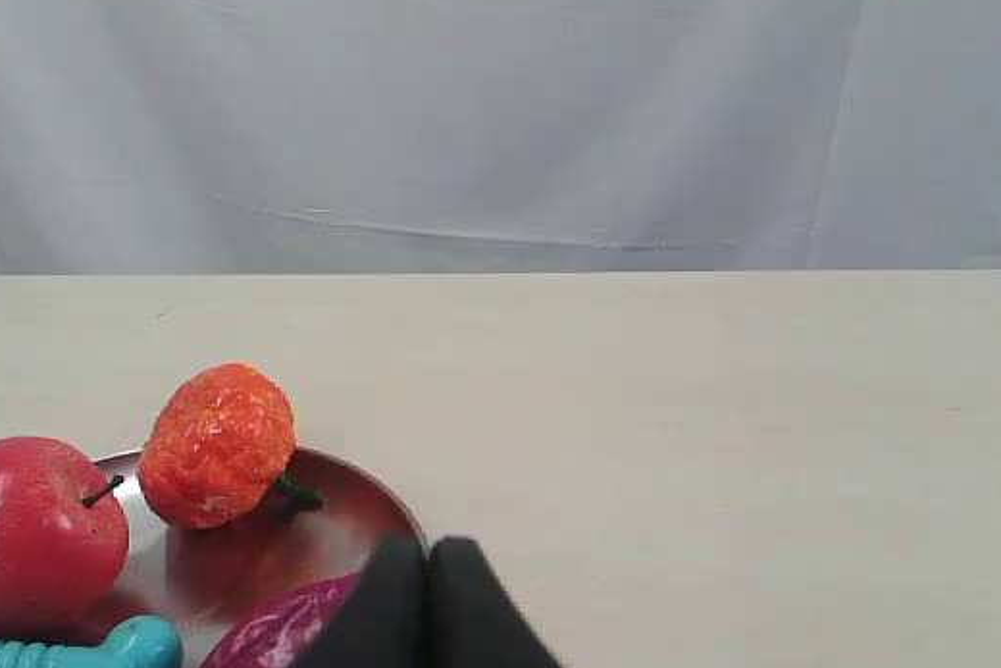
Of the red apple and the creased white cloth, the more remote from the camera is the creased white cloth.
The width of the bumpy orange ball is 6.4 centimeters.
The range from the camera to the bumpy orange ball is 42.5 centimeters.
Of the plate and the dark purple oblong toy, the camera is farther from the plate.
